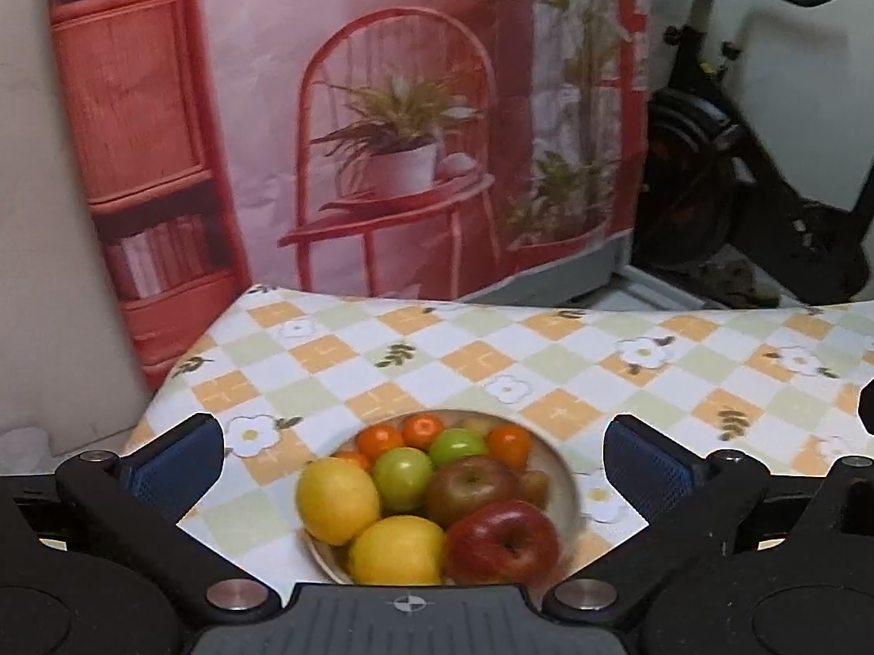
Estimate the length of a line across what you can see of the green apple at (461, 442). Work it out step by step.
Actual size ~ 4.2 cm
Edge pixels: (428, 452), (483, 437)
Size in the image = sqrt((483 - 428)**2 + (452 - 437)**2) = 57 px
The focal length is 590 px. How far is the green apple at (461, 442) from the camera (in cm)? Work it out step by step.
Depth = focal length * actual size / size in the image = 590 * 4.2 / 57 = 43.5 cm
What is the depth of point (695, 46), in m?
1.264
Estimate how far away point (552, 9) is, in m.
1.084
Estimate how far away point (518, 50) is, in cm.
107.8
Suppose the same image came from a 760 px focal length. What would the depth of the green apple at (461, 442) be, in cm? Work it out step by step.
Depth = focal length * actual size / size in the image = 760 * 4.2 / 57 = 56.0 cm
